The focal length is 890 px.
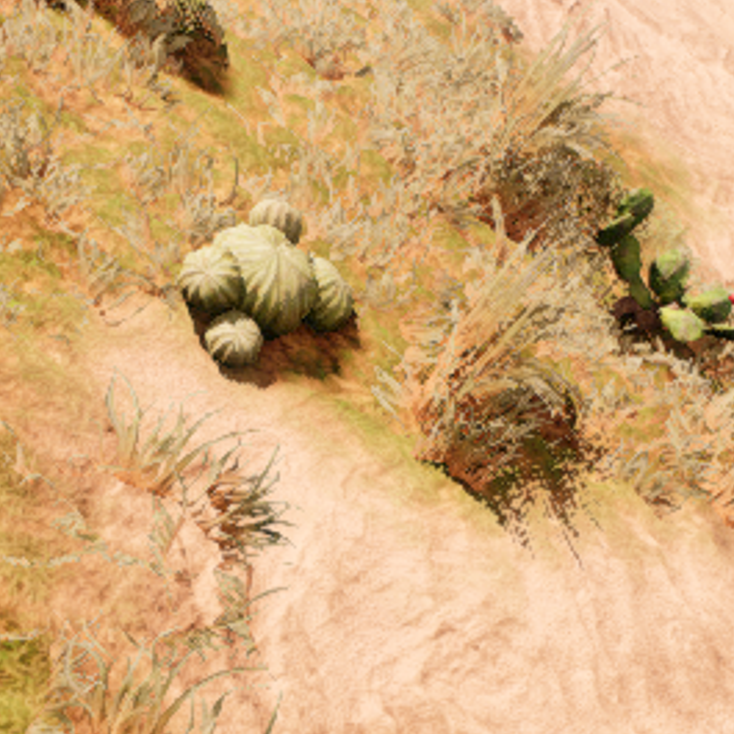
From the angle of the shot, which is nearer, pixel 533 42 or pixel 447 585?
pixel 447 585

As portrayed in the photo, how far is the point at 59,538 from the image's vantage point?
161 cm

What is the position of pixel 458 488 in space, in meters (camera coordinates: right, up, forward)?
(0.23, -0.32, 2.28)

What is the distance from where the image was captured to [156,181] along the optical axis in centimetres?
243

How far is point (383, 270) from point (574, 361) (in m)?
0.72

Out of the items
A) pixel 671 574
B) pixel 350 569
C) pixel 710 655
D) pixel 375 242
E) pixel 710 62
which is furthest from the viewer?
pixel 710 62

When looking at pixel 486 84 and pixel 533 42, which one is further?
pixel 533 42

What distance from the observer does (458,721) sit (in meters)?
1.78

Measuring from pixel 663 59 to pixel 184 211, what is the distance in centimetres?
383

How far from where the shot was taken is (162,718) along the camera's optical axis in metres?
1.38

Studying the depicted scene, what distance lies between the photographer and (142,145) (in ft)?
8.46

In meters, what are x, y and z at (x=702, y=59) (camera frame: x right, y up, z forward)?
(1.93, 1.70, 6.02)

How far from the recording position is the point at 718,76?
5.89 meters

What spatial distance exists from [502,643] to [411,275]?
1162mm

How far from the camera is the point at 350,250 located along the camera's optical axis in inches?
104

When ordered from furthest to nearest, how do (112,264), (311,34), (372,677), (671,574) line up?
(311,34)
(671,574)
(112,264)
(372,677)

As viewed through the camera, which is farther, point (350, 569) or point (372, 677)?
point (350, 569)

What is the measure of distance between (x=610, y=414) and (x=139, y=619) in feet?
5.69

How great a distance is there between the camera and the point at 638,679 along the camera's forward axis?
217 centimetres

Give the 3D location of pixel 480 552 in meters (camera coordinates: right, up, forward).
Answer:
(0.28, -0.47, 2.18)

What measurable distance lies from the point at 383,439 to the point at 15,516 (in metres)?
0.97

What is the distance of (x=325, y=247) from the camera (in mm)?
2684

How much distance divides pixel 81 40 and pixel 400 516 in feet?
5.18
